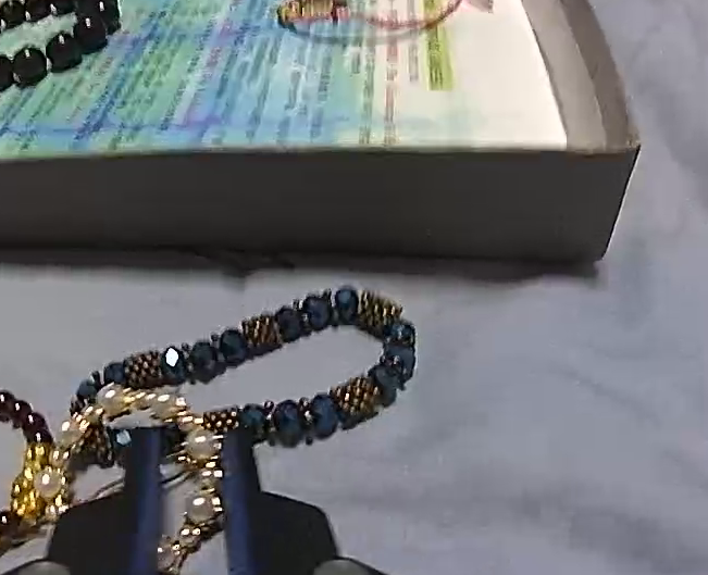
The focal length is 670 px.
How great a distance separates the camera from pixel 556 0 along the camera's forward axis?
0.686 ft

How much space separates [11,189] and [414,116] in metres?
0.12

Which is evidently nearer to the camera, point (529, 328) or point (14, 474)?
point (14, 474)

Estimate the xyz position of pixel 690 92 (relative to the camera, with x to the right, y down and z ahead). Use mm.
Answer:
(123, -66, 210)

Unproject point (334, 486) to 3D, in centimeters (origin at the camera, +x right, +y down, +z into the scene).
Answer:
(-0.3, 3.8, 12.5)

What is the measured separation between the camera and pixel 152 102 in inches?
8.75

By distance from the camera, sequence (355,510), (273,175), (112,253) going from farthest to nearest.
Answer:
(112,253)
(273,175)
(355,510)

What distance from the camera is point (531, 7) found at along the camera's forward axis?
238 mm

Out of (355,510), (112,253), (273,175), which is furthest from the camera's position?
(112,253)

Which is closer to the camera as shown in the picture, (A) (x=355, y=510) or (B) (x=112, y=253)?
(A) (x=355, y=510)

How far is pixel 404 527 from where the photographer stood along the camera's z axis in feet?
0.39

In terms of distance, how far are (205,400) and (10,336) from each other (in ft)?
0.19

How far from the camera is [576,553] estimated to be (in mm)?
113

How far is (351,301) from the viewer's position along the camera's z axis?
153mm

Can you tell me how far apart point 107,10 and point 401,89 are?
0.455ft

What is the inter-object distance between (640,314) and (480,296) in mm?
41

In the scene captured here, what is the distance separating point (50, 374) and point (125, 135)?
9.7 cm

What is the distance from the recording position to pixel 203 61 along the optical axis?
23.8 centimetres

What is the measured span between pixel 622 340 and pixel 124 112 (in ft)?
0.58

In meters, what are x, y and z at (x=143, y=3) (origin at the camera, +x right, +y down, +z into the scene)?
(-0.091, -0.131, 0.276)

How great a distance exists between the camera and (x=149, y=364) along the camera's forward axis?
0.14 metres

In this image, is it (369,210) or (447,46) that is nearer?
(369,210)

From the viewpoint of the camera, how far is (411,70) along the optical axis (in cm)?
22.3
